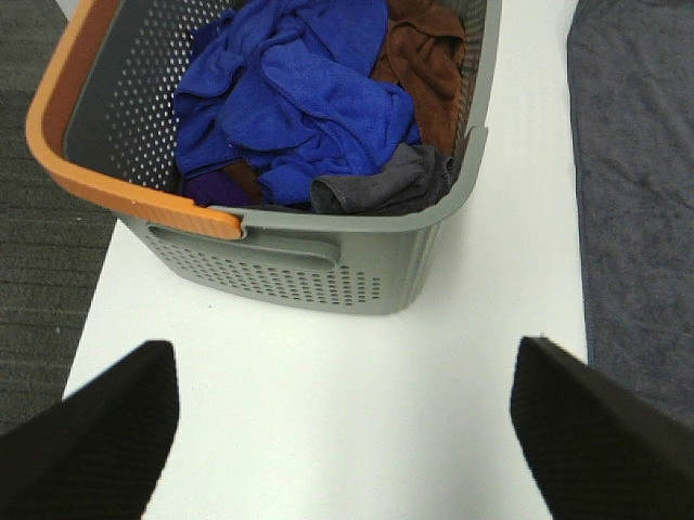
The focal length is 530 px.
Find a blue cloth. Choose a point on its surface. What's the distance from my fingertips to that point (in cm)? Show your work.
Where the fingertips would meet: at (344, 376), depth: about 12.1 cm
Blue cloth: at (278, 94), depth: about 45.5 cm
Forward = object depth - fingertip depth = 45.5 - 12.1 = 33.4 cm
Right of the fingertips: about -5.7 cm
Down from the fingertips: about -15.2 cm
Total distance = sqrt(forward^2 + right^2 + down^2) = sqrt(33.4^2 + (-5.7)^2 + (-15.2)^2) = 37.1 cm
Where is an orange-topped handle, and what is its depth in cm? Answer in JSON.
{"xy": [68, 69], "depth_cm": 33.6}
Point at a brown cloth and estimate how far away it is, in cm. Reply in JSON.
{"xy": [423, 51], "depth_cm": 50.8}
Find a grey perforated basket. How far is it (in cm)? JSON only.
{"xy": [326, 262], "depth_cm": 33.4}
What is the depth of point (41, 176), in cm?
132.0
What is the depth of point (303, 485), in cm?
39.7
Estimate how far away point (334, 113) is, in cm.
44.8
